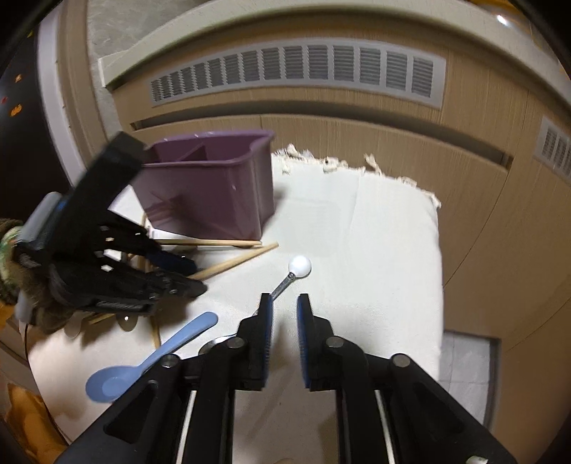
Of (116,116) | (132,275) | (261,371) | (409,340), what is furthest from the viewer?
(116,116)

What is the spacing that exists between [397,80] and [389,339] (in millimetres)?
313

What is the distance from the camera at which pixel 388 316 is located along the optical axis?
6.92 inches

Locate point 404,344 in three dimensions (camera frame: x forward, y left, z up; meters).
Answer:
(0.155, -0.105, -0.089)

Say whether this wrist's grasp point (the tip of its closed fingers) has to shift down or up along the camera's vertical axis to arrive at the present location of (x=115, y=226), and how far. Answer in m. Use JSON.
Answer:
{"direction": "up", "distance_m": 0.049}

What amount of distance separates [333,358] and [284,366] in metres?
0.10

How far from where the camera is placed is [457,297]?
1.358 feet

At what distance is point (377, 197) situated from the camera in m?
0.29

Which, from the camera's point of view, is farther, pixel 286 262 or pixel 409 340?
pixel 286 262

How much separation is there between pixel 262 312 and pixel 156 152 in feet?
0.86

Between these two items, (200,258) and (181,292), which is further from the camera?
(200,258)

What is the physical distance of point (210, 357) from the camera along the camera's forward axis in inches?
2.63

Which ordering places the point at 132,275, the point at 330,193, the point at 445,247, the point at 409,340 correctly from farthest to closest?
the point at 445,247 → the point at 330,193 → the point at 409,340 → the point at 132,275

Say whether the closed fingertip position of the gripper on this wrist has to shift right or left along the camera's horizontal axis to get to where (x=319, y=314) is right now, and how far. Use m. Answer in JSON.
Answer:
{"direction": "right", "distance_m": 0.030}

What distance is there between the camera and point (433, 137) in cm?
24.5

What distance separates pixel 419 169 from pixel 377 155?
7.4cm

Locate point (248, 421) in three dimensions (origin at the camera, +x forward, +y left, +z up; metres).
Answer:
(0.124, 0.027, -0.136)

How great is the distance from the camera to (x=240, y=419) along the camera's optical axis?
0.12m

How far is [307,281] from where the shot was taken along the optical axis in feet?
0.69

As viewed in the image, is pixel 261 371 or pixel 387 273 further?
pixel 387 273

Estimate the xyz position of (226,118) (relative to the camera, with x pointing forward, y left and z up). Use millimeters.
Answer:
(360, 110, 234)

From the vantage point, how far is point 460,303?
423 millimetres

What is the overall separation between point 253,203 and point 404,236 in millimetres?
181

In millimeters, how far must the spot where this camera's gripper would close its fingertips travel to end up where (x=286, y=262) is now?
99

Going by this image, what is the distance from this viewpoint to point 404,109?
0.23 m

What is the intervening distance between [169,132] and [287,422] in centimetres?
57.0

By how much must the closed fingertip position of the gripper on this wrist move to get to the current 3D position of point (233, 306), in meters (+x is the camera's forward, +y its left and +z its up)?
(0.064, 0.048, -0.022)
